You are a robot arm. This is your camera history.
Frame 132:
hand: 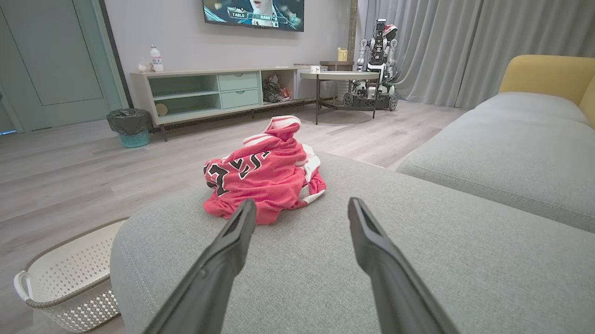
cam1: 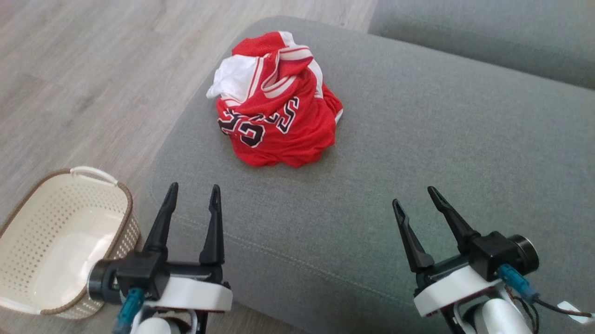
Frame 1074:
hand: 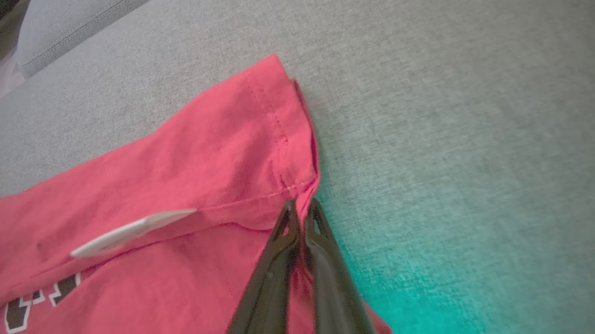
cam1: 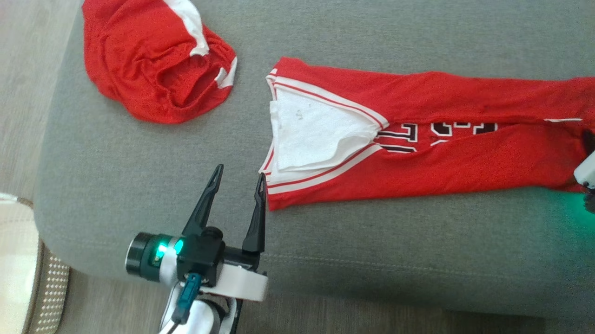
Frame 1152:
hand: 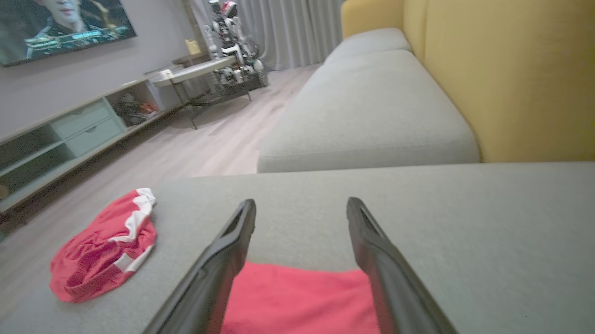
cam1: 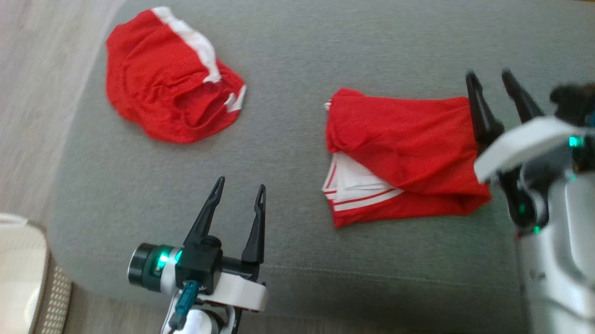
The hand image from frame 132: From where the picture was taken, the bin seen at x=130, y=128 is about 166.2 cm away.
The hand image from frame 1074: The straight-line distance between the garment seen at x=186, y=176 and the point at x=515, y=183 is 14.6 cm.
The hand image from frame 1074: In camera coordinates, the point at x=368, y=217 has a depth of 10.0 cm.
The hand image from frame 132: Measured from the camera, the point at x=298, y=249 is 28.3 cm away.
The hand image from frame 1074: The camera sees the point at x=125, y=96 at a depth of 17.1 cm.
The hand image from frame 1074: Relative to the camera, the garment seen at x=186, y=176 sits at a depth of 11.5 cm.
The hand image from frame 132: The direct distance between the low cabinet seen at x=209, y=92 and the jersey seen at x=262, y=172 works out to 199.1 cm.
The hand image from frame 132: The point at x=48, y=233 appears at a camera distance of 87.1 cm.
